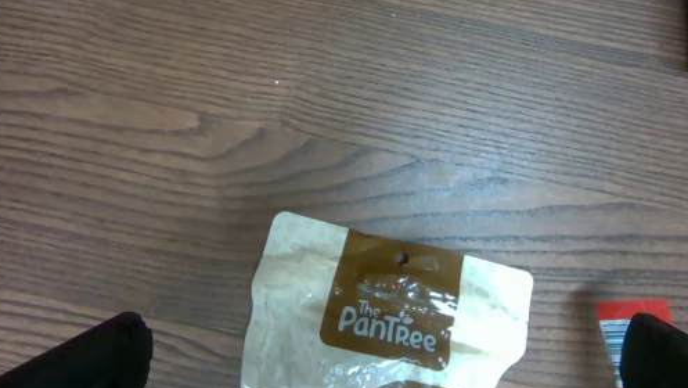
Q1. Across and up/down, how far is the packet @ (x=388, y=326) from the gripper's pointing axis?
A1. 0.6 cm right, 10.3 cm down

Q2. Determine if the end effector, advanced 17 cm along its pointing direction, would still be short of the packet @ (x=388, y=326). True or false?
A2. false

